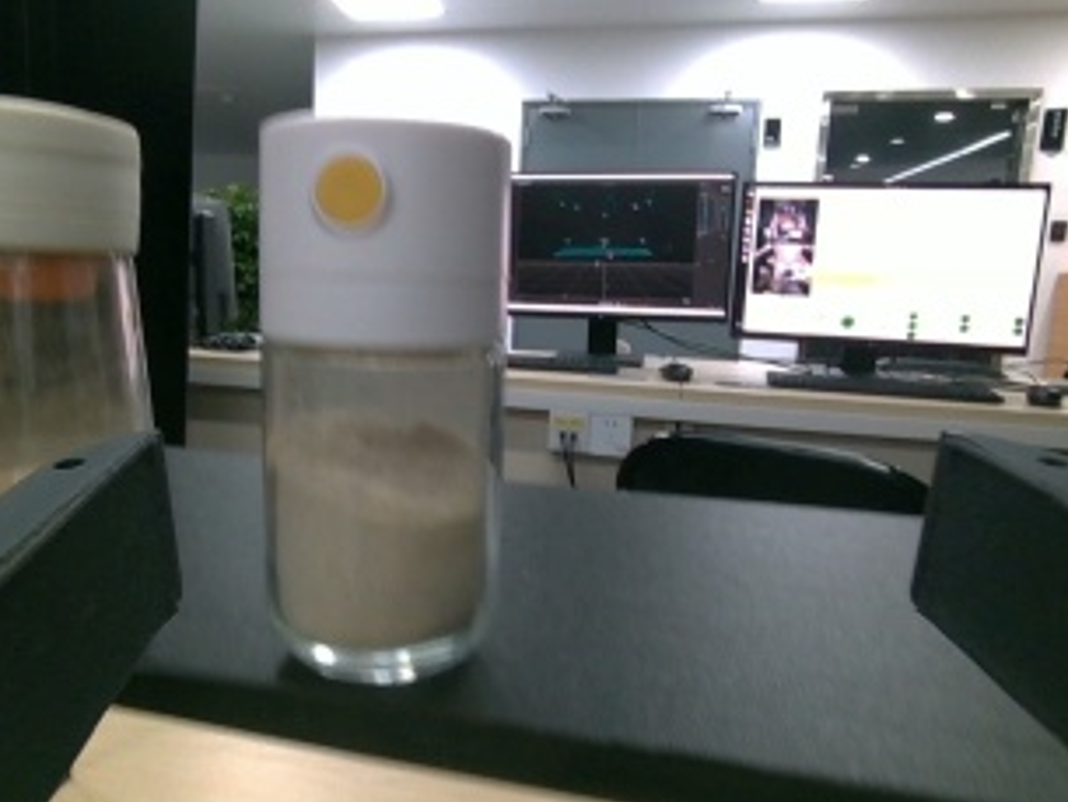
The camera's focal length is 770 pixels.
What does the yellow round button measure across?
15 mm
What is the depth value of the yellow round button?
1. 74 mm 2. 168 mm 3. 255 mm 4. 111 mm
2.
